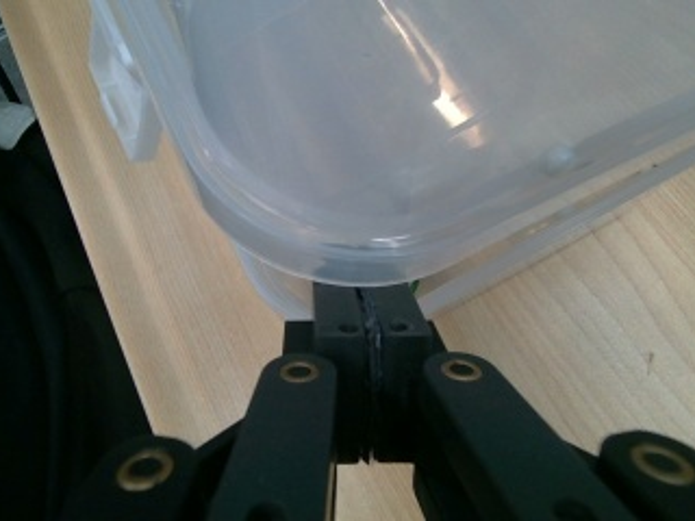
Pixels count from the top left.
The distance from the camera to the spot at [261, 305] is 23.7 centimetres.
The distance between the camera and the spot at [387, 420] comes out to 8.2 centimetres.
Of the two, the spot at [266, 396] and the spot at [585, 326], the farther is the spot at [585, 326].
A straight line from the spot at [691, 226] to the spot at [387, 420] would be 21.8 centimetres long.
